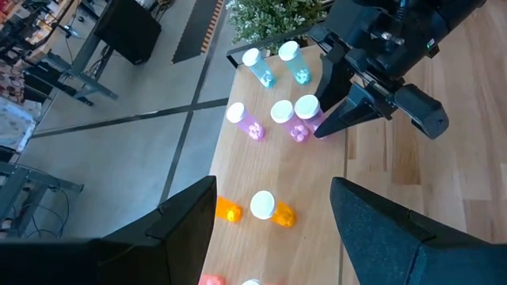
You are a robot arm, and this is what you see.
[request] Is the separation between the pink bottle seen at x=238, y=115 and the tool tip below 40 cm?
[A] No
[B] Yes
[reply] [B]
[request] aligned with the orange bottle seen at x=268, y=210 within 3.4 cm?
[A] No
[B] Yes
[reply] [A]
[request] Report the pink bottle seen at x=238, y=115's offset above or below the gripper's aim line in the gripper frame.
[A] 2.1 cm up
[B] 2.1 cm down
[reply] [B]
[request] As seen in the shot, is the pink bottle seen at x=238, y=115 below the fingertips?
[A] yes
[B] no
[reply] [B]
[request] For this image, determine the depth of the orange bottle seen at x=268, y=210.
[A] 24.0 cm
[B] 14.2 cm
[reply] [A]
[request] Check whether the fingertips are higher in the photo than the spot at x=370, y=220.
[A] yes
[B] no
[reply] [A]
